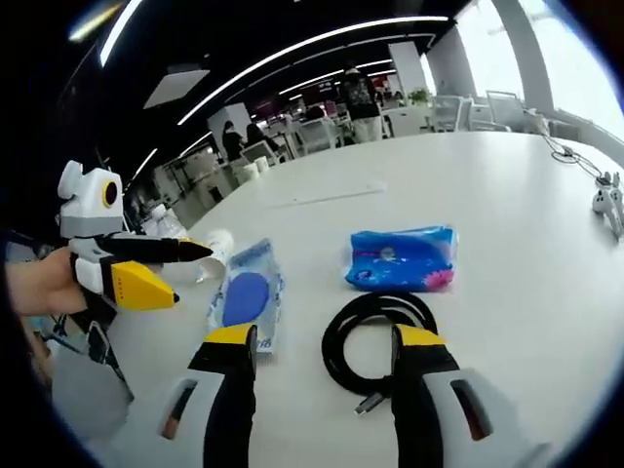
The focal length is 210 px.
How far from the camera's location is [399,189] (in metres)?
0.417

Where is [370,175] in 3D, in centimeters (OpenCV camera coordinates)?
(13.2, -17.3, 53.6)

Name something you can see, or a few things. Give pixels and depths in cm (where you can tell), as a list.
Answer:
- paper cup (216, 244): 36.1 cm
- black cable coil (375, 331)
- blue disc (246, 292): 28.5 cm
- thin white strip (331, 195): 49.9 cm
- blue tissue pack (400, 258): 24.3 cm

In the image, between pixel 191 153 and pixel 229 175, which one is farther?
pixel 191 153

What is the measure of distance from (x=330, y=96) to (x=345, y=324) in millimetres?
3480

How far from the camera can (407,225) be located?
1.011ft

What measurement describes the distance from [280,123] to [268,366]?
147.98 inches

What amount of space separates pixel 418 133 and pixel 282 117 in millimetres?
2288

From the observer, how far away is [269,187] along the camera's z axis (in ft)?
2.479

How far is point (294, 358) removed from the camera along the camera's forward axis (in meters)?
0.189

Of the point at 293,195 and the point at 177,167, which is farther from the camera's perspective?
the point at 177,167

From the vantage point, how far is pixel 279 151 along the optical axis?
3073mm

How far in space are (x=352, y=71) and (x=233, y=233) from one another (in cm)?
257.4

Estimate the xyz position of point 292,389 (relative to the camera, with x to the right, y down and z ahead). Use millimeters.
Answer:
(-29, 148, 159)

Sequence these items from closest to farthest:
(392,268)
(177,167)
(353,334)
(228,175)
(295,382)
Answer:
(295,382) < (353,334) < (392,268) < (228,175) < (177,167)

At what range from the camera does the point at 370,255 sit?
0.258m

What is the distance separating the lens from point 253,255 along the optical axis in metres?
0.349

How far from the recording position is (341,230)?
0.358 meters
